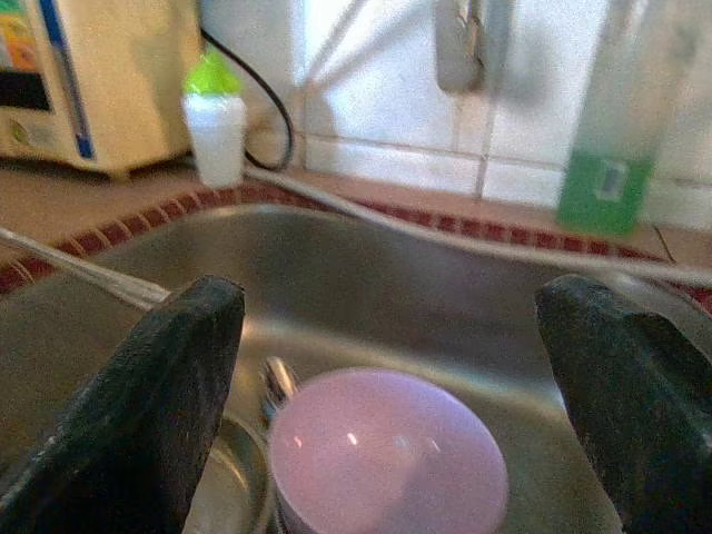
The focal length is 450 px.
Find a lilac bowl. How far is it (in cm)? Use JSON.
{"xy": [384, 451], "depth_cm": 30.8}
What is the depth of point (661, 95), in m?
0.30
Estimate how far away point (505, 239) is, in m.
0.35
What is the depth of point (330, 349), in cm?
42.1
